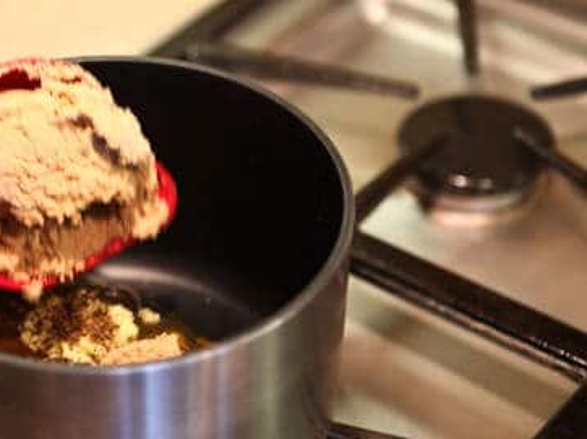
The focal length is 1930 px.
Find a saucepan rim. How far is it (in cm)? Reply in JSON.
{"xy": [164, 363], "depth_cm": 56.9}
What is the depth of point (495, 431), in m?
0.72
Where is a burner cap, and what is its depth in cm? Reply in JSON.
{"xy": [475, 151], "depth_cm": 82.3}
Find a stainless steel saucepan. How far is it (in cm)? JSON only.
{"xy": [151, 412], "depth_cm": 57.8}
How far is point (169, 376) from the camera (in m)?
0.57
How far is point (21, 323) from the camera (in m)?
0.73
